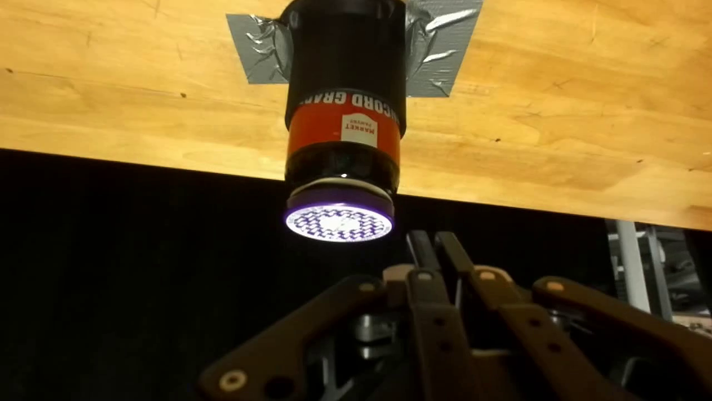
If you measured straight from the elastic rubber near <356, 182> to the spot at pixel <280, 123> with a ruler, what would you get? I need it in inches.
About 8 inches.
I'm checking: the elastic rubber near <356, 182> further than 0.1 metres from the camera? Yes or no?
Yes.
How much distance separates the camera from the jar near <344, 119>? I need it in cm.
About 23 centimetres.
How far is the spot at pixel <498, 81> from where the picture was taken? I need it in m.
About 0.33 metres.
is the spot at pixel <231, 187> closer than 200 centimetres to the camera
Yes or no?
Yes.
